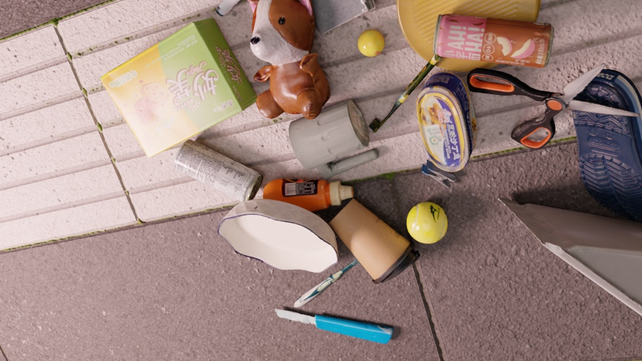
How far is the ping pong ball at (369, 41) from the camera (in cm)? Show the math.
Edge pixels: (357, 43), (385, 43)
Real size across the view ≈ 4.2 cm
Apparent size = 385 − 357 = 28 px
Focal length ≈ 570 px
Distance from the camera = focal length × real size / apparent size = 570 × 4.2 / 28 = 85.5 cm
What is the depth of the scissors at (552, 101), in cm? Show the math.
Edge pixels: (468, 75), (639, 115)
Real size across the view ≈ 23.6 cm
Apparent size = √((639 − 468)² + (115 − 75)²) = 176 px
Distance from the camera = focal length × real size / apparent size = 570 × 23.6 / 176 = 76.4 cm
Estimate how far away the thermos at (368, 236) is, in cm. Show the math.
Edge pixels: (346, 204), (400, 272)
Real size across the view ≈ 14.4 cm
Apparent size = √((400 − 346)² + (272 − 204)²) = 87 px
Distance from the camera = focal length × real size / apparent size = 570 × 14.4 / 87 = 94.3 cm
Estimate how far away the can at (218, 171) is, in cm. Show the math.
Edge pixels: (178, 150), (258, 190)
Real size across the view ≈ 15.4 cm
Apparent size = √((258 − 178)² + (190 − 150)²) = 89 px
Distance from the camera = focal length × real size / apparent size = 570 × 15.4 / 89 = 98.6 cm
